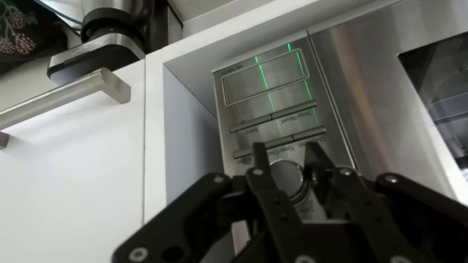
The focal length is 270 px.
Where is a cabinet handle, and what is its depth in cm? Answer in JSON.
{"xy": [99, 80], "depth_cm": 22.7}
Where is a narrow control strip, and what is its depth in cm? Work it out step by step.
Position in the image: (301, 107)
Edges: (229, 129), (316, 102)
Size in the image = √((316 - 229)² + (129 - 102)²) = 91 px
True size ≈ 7.0 cm
Depth = focal length · true size / size in the image = 270 · 7.0 / 91 = 20.8 cm
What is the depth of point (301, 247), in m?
0.07
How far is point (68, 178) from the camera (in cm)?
24.3
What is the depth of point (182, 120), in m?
0.26
